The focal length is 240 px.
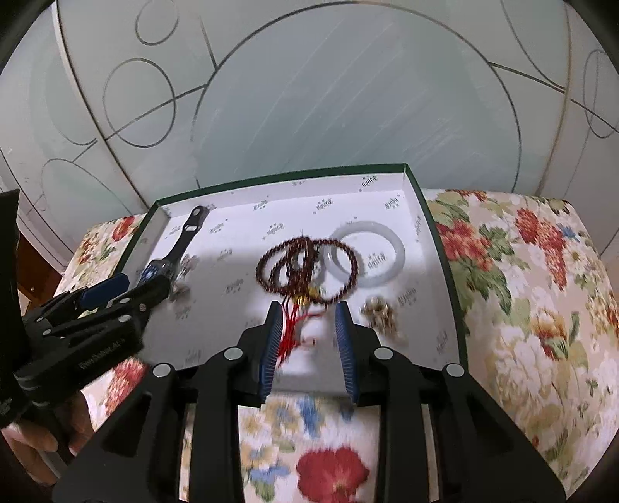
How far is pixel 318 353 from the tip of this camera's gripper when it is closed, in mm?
49

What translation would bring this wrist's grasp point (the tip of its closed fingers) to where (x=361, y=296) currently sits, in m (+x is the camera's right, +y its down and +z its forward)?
(0.040, 0.001, 0.053)

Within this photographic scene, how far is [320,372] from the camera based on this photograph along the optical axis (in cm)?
15.1

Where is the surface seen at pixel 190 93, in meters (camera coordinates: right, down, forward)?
(-0.147, -0.192, 0.220)

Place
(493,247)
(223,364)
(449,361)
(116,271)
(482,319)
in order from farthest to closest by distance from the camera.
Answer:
(116,271) → (493,247) → (482,319) → (449,361) → (223,364)

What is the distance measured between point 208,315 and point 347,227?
15.5cm

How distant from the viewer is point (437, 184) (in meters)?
0.288

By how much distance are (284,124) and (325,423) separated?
29.6cm

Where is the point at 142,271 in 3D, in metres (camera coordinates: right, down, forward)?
(-0.211, 0.027, 0.247)

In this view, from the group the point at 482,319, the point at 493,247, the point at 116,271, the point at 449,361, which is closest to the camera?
the point at 449,361

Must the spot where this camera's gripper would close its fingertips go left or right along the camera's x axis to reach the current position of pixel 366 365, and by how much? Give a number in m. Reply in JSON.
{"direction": "right", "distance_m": 0.019}

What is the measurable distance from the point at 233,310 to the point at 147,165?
0.301 meters

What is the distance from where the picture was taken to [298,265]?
0.208m

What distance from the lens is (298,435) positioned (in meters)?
0.125

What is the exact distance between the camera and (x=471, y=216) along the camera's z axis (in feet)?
0.701

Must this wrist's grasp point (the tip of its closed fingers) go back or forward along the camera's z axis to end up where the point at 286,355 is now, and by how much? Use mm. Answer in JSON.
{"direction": "forward", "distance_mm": 32}

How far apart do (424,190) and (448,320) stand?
170mm

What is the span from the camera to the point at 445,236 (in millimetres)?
204

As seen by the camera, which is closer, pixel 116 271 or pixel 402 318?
pixel 402 318

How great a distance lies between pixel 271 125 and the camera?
0.839 feet

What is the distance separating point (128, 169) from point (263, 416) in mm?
427

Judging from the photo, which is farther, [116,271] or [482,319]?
[116,271]

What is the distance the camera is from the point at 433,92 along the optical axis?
0.194 meters

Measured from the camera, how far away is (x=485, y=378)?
4.66 inches

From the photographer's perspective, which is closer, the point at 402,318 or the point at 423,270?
the point at 402,318

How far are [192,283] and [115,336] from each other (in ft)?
0.461

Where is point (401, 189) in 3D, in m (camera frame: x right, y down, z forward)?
(0.103, -0.067, 0.246)
